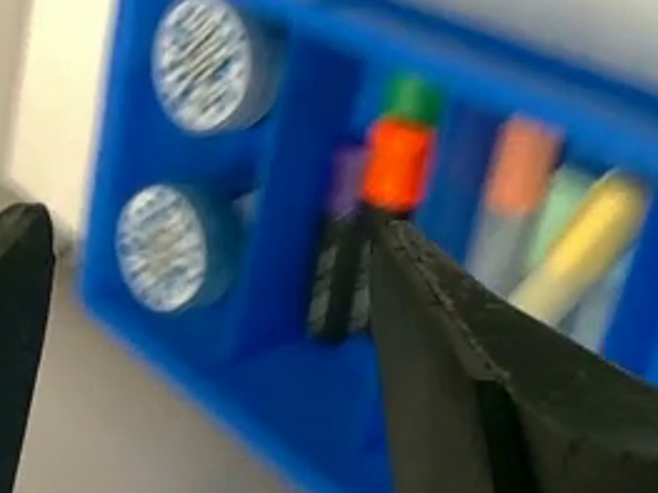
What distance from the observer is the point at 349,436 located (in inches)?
17.73

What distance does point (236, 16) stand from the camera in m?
0.412

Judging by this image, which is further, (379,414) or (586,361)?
(379,414)

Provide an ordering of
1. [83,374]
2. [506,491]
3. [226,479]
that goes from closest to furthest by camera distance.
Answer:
[506,491], [226,479], [83,374]

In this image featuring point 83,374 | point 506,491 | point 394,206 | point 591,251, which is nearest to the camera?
point 506,491

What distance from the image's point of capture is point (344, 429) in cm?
45.5

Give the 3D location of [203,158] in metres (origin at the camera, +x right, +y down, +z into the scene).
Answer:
(-0.064, -0.045, 0.500)

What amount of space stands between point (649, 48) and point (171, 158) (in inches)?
9.22

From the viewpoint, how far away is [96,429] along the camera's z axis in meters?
0.581

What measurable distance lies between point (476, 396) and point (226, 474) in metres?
0.504

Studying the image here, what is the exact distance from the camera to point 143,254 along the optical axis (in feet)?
1.587

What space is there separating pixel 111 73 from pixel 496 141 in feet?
0.607

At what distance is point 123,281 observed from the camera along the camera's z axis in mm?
507

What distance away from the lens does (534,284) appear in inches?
15.16

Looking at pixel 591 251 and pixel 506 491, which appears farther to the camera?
pixel 591 251

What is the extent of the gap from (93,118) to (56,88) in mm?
44

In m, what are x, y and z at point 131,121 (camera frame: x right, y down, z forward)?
(-0.097, -0.061, 0.472)

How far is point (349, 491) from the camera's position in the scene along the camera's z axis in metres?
0.420

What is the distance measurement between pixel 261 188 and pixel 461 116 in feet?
0.331

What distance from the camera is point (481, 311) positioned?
10.8 centimetres

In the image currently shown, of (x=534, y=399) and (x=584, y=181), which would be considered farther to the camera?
(x=584, y=181)

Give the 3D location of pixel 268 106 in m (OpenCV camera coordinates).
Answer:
(-0.027, -0.063, 0.437)

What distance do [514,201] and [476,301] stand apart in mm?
299
